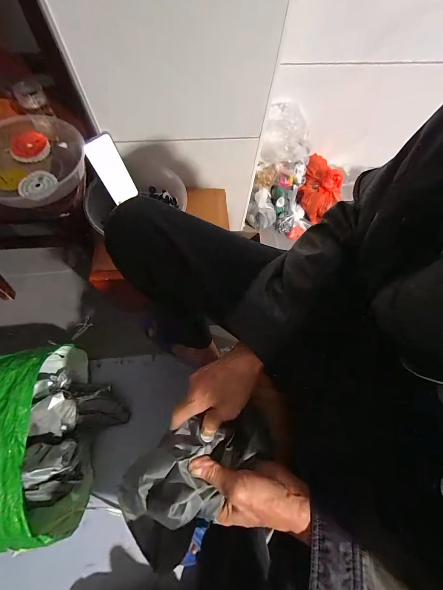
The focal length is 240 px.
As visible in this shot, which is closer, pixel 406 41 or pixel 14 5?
pixel 14 5

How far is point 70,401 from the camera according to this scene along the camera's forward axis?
25.20 inches

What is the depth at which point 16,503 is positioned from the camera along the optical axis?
0.45m

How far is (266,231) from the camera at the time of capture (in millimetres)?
1053

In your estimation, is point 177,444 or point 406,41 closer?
point 177,444

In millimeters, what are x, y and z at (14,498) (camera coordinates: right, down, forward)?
(-384, 377, 454)

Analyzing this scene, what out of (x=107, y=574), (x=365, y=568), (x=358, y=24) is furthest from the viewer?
(x=358, y=24)

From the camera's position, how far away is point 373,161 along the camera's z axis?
3.855 ft

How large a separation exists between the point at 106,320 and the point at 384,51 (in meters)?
1.19

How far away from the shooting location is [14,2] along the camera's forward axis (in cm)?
49.4

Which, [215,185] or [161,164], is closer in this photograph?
[161,164]

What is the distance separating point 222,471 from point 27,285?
944 mm

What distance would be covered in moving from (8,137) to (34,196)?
0.15 m

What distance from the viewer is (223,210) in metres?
0.77

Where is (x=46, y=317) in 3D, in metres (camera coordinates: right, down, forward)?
(-0.662, 0.086, 0.924)

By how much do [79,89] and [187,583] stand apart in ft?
3.93

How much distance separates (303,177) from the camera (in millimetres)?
963

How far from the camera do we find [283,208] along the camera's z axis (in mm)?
978

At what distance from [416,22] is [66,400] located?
1415 mm

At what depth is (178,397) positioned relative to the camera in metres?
0.77

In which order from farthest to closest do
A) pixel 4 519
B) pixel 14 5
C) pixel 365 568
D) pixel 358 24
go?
pixel 358 24 > pixel 14 5 > pixel 4 519 > pixel 365 568

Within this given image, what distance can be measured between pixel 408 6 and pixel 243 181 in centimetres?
63.7

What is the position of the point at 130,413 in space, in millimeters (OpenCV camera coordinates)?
(-265, 347, 717)
